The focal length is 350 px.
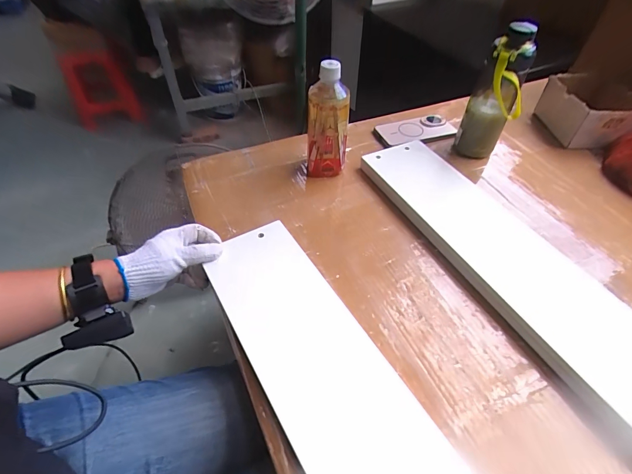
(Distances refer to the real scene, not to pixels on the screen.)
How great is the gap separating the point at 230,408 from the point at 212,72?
6.824 ft

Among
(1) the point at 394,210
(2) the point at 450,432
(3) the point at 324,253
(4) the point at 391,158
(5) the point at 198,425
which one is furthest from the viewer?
(4) the point at 391,158

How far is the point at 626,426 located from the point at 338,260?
35.8 cm

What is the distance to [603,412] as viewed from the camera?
371mm

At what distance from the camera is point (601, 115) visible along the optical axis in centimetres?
65.1

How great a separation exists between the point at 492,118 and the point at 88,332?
2.322ft

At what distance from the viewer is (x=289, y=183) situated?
0.601 meters

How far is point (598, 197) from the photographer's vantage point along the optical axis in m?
0.623

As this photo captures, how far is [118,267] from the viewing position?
426mm

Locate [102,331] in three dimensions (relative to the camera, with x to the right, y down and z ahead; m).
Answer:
(-0.260, 0.114, 0.425)

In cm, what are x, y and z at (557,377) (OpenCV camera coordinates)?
(27.7, 16.1, 40.0)

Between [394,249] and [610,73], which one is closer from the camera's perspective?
[394,249]

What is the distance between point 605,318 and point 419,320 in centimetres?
23.3

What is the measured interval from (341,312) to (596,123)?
2.051ft

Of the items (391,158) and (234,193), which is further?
(391,158)

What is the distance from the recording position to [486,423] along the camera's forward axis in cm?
36.4

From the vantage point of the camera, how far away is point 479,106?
2.074 feet

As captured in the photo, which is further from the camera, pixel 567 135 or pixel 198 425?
pixel 567 135

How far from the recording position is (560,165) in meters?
0.668

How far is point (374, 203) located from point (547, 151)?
39.9 cm

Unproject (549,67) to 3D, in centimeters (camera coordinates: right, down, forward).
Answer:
(64.9, -47.0, 97.3)

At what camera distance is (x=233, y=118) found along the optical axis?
88.61 inches

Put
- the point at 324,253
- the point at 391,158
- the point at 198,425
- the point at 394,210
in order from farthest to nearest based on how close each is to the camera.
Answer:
the point at 391,158 > the point at 394,210 > the point at 324,253 > the point at 198,425
